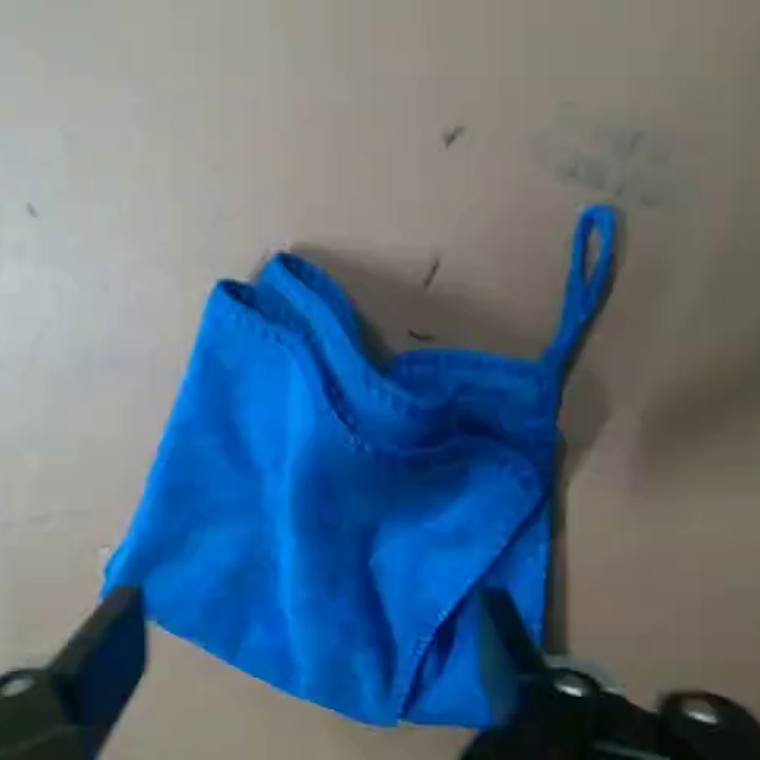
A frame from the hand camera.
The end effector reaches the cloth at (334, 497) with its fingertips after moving 4 millimetres to the right, 16 millimetres up and 34 millimetres forward.
